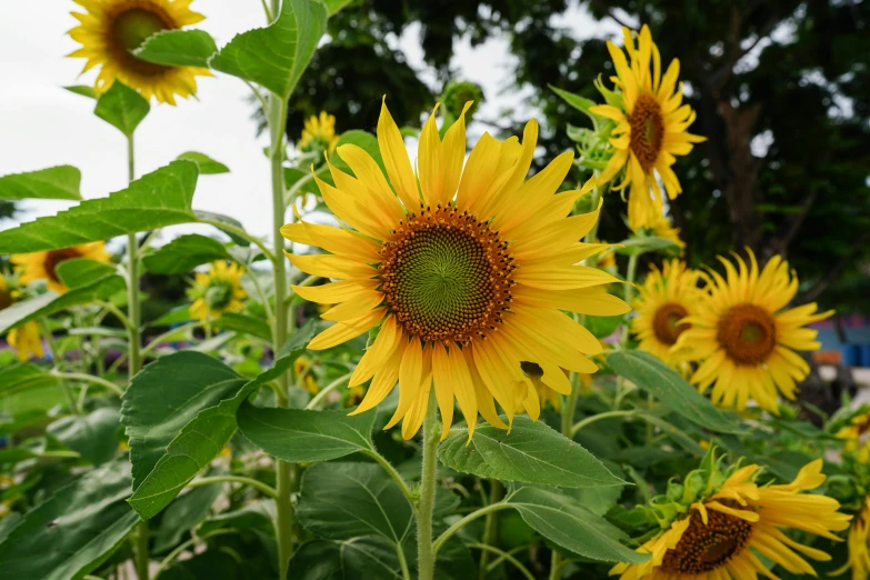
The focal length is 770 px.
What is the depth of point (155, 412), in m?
0.444
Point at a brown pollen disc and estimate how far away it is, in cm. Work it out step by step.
Pixel: (446, 276)
Endpoints: (402, 220), (490, 331)
Apparent size = √((490 − 402)² + (331 − 220)²) = 142 px
Real size ≈ 7.8 cm
Distance = focal length × real size ÷ apparent size = 770 × 7.8 ÷ 142 = 42.3 cm
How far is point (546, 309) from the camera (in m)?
0.415
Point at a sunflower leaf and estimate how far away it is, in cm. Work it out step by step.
Pixel: (525, 457)
Endpoints: (440, 446), (625, 483)
Apparent size = √((625 − 440)² + (483 − 446)²) = 189 px
Real size ≈ 9.6 cm
Distance = focal length × real size ÷ apparent size = 770 × 9.6 ÷ 189 = 39.1 cm
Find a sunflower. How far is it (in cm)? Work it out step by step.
Pixel: (455, 270)
Endpoints: (331, 167), (595, 370)
Apparent size = √((595 − 331)² + (370 − 167)²) = 333 px
Real size ≈ 17.7 cm
Distance = focal length × real size ÷ apparent size = 770 × 17.7 ÷ 333 = 40.9 cm
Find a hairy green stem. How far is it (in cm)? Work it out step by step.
Pixel: (428, 492)
Endpoints: (423, 579), (432, 390)
Apparent size = √((432 − 423)² + (579 − 390)²) = 189 px
Real size ≈ 10.7 cm
Distance = focal length × real size ÷ apparent size = 770 × 10.7 ÷ 189 = 43.6 cm
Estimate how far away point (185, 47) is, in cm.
50.3
